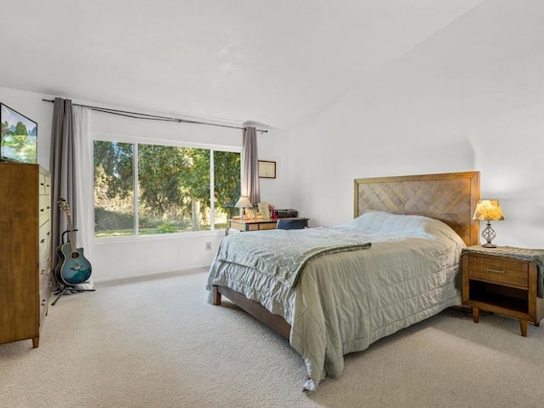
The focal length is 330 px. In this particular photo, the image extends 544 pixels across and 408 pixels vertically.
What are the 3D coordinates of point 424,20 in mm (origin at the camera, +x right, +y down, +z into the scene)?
(1595, -1913, 3348)

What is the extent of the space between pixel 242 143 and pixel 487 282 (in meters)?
4.01

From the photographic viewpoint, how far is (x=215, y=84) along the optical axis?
13.8 feet

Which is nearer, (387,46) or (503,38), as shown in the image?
(503,38)

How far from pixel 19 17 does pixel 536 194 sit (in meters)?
4.76

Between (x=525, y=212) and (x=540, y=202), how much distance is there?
149 mm

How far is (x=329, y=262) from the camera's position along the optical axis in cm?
229

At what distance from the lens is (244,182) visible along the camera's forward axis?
545cm

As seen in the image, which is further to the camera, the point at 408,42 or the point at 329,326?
the point at 408,42

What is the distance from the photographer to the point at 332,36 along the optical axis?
349 cm

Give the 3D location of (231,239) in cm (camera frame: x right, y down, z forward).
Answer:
(-41, 36, 331)

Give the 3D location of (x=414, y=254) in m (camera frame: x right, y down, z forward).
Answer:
(1.24, 0.44, 2.80)

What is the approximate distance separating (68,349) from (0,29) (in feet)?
8.94

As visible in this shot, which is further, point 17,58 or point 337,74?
point 337,74

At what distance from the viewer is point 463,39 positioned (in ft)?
11.0

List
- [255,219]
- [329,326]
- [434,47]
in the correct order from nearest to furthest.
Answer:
[329,326]
[434,47]
[255,219]

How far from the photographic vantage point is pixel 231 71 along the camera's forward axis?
3972mm

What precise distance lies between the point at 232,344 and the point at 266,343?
27 centimetres

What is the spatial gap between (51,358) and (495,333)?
11.4 ft

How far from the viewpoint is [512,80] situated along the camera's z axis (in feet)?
10.1

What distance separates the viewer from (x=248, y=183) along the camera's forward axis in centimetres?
545

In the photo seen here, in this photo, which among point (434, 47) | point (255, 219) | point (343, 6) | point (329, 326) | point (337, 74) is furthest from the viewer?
point (255, 219)

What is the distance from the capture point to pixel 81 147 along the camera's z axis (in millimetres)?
4192
